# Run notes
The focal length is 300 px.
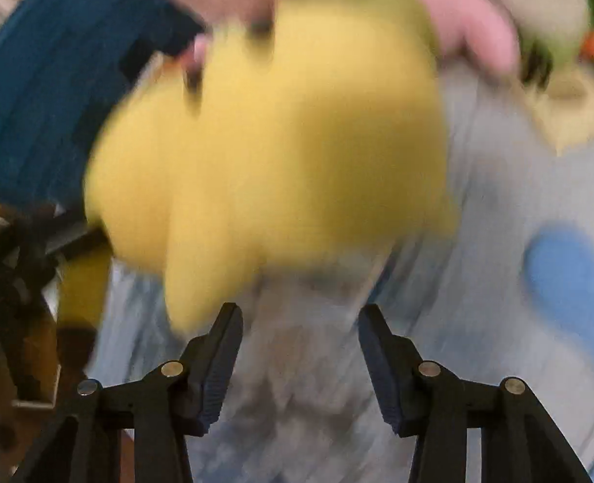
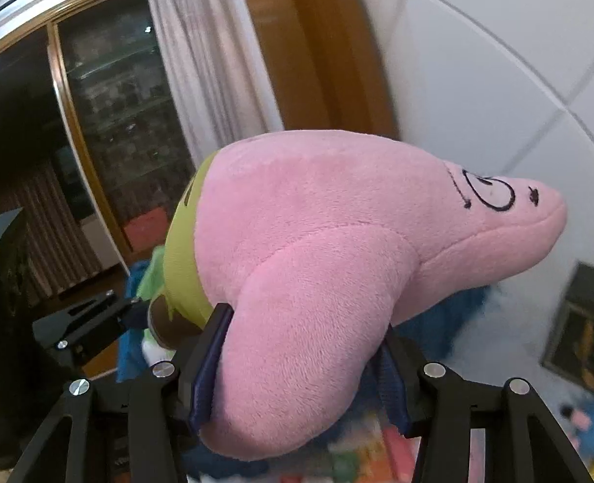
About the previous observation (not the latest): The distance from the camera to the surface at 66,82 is twenty-six centimetres.
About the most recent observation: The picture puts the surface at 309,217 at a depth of ten centimetres.
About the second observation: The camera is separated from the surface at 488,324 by fifty-four centimetres.
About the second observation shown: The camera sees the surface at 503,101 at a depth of forty-three centimetres.
